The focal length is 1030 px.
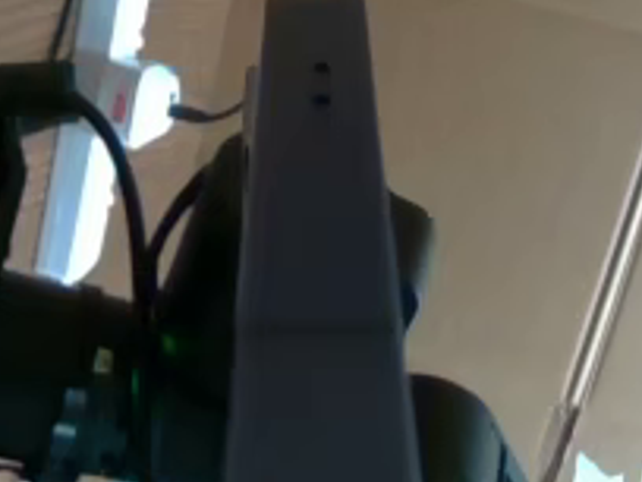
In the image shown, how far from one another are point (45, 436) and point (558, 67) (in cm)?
78.3

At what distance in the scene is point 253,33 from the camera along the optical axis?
101.8 centimetres

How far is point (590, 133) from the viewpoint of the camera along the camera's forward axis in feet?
3.277

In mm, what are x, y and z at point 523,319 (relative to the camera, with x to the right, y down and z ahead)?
(209, 79, 1055)

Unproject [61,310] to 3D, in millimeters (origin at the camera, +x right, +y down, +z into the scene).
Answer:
(-78, 21, 311)

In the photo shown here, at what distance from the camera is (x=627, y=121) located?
99.1cm

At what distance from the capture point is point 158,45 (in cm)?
79.7

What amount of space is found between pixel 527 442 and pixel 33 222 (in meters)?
0.642

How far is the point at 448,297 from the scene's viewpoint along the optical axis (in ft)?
3.482

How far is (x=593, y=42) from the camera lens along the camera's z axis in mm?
976

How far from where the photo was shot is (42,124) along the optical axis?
0.339 metres

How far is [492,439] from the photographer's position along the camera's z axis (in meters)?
0.362

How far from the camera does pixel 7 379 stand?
0.980 ft

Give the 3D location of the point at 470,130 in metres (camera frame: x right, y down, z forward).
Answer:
(0.149, -0.111, 1.015)
